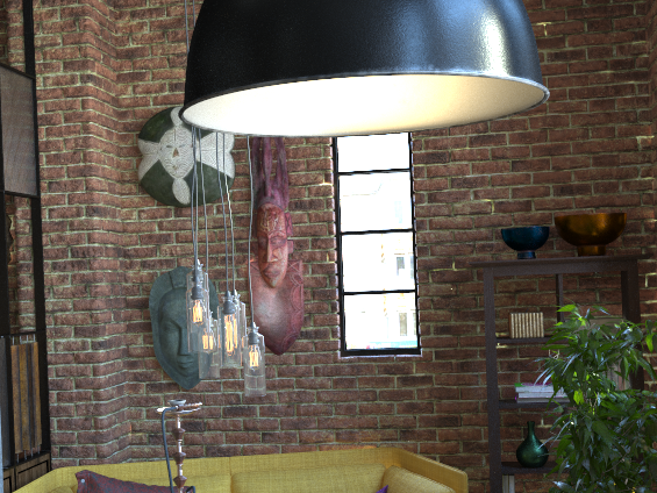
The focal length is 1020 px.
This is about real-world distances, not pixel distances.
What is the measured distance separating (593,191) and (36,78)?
2.79 meters

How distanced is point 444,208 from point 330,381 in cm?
104

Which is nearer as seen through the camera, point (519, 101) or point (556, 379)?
point (519, 101)

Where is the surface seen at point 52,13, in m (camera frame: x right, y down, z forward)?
(-1.37, -1.15, 5.07)

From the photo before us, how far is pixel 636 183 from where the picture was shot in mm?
4987

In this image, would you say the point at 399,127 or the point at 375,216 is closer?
the point at 399,127

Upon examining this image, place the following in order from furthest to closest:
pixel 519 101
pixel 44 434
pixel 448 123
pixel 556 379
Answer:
pixel 44 434
pixel 556 379
pixel 448 123
pixel 519 101

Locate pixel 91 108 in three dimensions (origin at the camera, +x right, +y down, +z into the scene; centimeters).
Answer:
(-117, -68, 503)

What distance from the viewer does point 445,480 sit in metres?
4.56

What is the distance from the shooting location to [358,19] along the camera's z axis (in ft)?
4.08

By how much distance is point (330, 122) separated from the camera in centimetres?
174

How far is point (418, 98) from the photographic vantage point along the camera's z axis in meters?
1.72

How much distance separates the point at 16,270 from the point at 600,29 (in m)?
3.10

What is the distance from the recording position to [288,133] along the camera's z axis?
1719mm

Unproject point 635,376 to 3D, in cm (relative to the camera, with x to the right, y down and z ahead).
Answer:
(138, 58, 463)

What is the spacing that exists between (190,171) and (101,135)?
0.48 meters

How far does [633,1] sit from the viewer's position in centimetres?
502

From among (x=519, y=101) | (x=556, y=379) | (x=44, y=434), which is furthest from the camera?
(x=44, y=434)

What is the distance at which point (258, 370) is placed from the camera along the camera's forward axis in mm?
3679

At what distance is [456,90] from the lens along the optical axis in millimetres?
1682

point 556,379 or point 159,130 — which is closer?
point 556,379

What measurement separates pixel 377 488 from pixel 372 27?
13.0ft

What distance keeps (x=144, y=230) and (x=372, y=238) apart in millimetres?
1192
